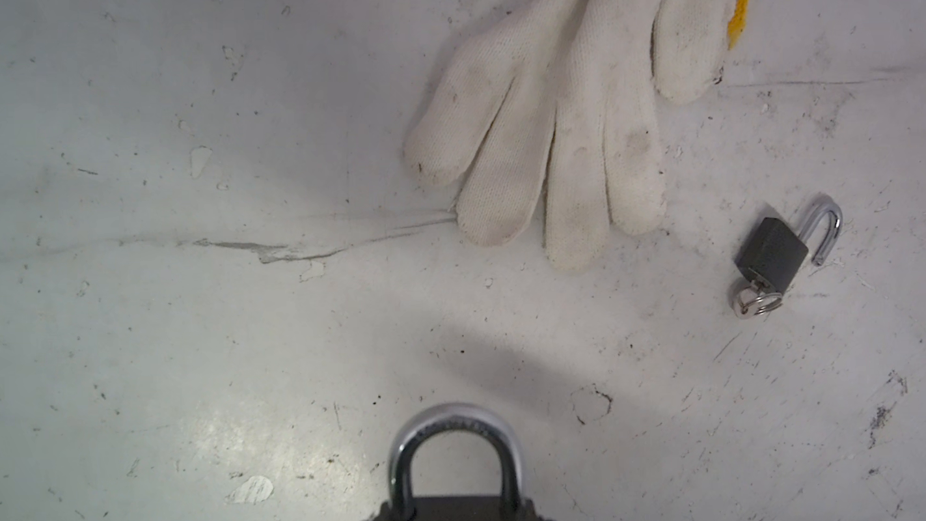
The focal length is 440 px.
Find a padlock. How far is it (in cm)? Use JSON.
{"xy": [774, 253], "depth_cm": 22.7}
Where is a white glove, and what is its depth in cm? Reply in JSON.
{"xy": [544, 98], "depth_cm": 18.0}
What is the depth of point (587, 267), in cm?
21.3
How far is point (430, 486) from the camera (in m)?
0.212
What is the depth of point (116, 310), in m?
0.167
